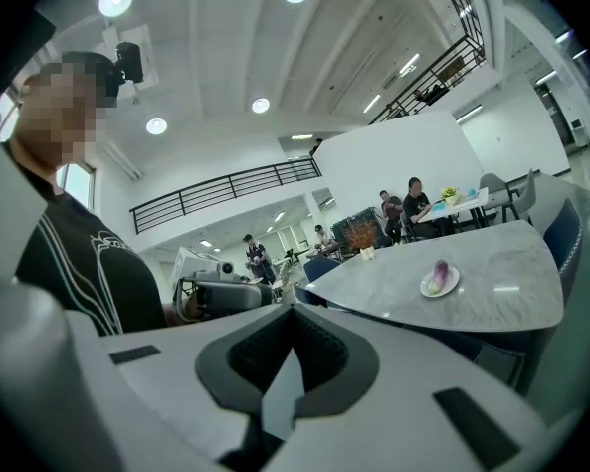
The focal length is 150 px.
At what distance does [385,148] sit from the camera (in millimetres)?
3001

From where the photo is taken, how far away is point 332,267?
4.935ft

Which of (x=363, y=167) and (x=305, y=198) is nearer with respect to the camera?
(x=363, y=167)

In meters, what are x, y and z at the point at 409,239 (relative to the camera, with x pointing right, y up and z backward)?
(1.812, -0.059, -2.058)

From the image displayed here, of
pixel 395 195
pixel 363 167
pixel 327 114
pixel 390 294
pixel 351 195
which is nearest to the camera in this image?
pixel 390 294

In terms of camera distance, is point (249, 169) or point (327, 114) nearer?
point (249, 169)

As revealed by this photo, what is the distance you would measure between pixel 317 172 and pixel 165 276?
695.7 cm

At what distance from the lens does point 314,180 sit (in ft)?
17.375

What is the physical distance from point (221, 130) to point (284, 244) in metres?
5.554

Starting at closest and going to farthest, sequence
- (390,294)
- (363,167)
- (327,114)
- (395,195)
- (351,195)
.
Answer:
(390,294) → (395,195) → (363,167) → (351,195) → (327,114)

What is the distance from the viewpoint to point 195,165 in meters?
4.150

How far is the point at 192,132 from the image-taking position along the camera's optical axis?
163.83 inches

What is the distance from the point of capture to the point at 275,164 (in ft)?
16.476

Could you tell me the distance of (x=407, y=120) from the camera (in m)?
2.267

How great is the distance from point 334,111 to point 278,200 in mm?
5946

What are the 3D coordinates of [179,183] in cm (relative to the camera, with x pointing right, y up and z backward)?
(-362.4, 163.5, -391.5)

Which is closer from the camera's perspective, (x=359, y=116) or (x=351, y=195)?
(x=351, y=195)

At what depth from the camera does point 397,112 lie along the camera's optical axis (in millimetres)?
3412

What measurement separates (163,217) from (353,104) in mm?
9434

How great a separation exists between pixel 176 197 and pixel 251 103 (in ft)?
14.281

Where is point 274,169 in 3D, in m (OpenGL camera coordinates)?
(-0.729, 2.307, -4.973)

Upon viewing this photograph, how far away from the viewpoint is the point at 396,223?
285.5 centimetres

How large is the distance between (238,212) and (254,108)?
3.228 metres
